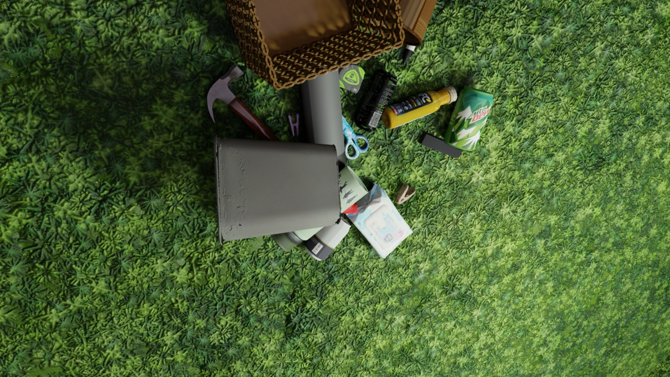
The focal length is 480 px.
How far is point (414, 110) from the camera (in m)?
1.109
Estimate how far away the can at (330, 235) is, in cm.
117.6
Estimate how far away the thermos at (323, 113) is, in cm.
103.4
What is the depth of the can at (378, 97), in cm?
108.4
